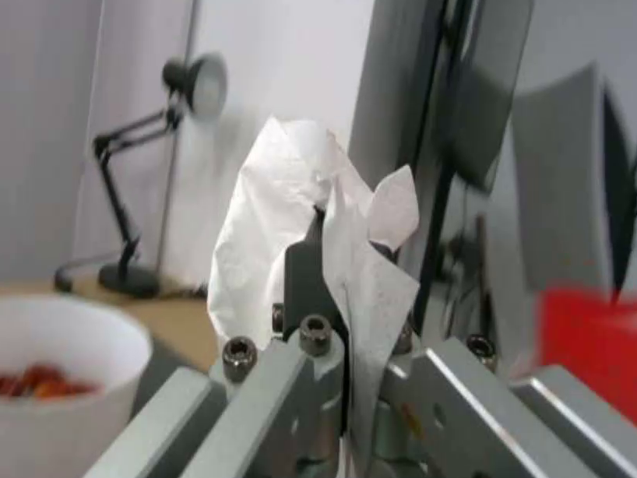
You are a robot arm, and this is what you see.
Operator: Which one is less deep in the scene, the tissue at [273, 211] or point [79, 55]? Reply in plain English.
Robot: the tissue at [273, 211]
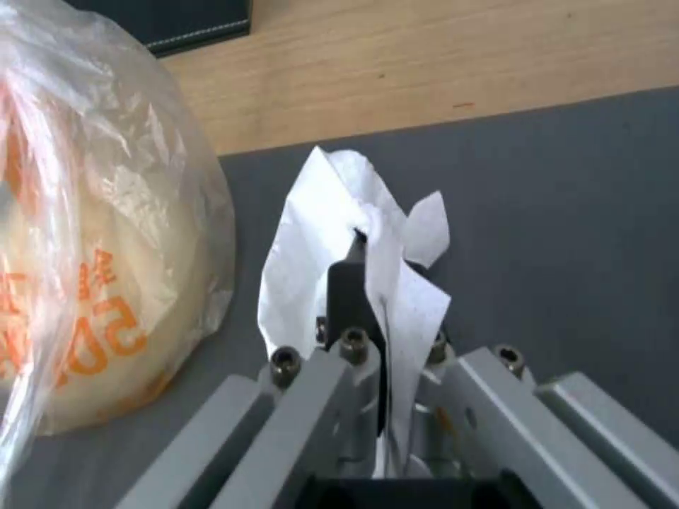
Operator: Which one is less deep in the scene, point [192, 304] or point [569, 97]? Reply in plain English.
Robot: point [192, 304]
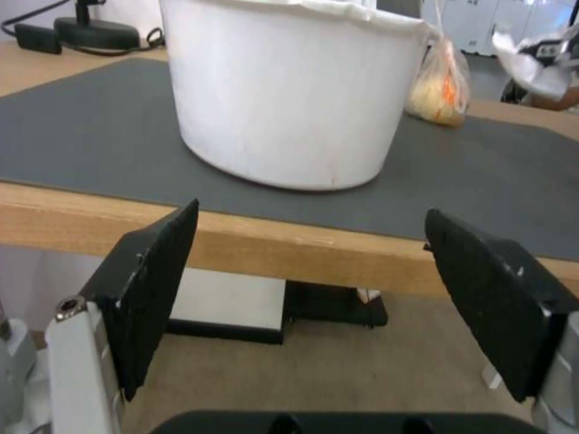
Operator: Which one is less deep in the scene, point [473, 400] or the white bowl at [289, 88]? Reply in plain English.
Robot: the white bowl at [289, 88]
